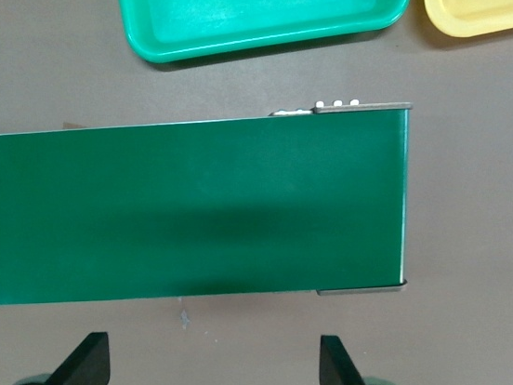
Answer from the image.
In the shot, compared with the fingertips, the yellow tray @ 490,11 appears higher.
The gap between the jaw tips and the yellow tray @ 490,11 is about 37 cm.
